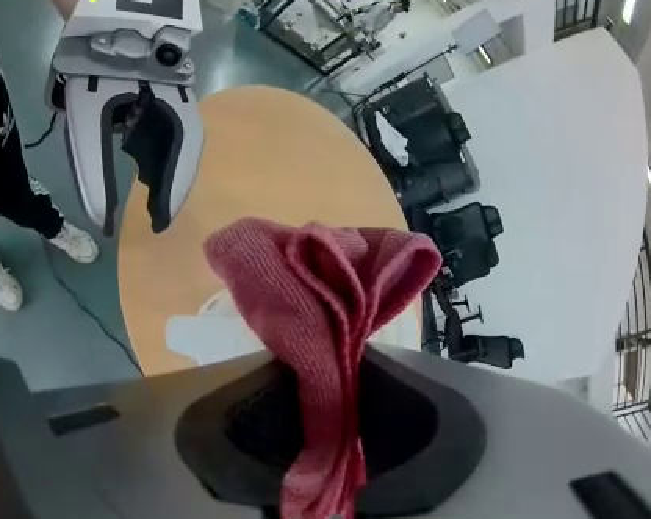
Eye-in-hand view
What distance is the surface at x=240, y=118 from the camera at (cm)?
44.2
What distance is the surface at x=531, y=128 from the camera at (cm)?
196.7
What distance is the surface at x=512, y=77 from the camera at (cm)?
197.2
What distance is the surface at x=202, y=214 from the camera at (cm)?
36.7
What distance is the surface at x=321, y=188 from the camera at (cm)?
61.0
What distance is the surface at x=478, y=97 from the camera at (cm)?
231.7
